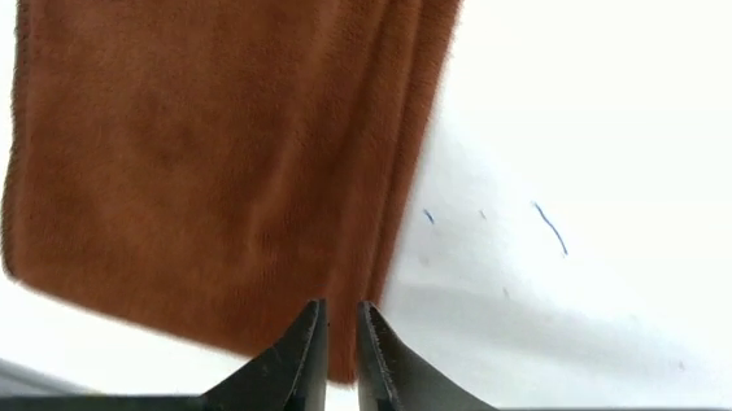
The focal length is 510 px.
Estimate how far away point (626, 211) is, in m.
0.180
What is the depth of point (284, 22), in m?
0.175
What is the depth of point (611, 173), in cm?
17.7
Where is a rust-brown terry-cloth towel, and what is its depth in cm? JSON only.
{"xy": [223, 92], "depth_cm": 18.7}
